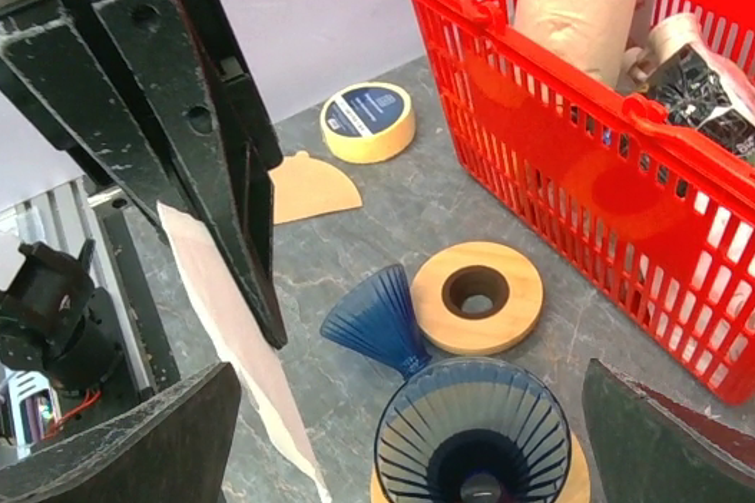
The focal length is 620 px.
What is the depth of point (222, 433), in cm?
13.9
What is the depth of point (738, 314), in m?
0.394
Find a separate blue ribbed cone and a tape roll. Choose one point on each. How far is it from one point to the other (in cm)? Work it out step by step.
Separate blue ribbed cone: at (371, 324), depth ≈ 51.9 cm
Tape roll: at (367, 116), depth ≈ 71.2 cm
Difference in the image plane ≈ 23.4 cm
Depth difference = 71.2 - 51.9 = 19.3 cm
Total distance = √(difference in the image plane² + depth difference²) = √(23.4² + 19.3²) = 30.3 cm
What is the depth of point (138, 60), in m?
0.179
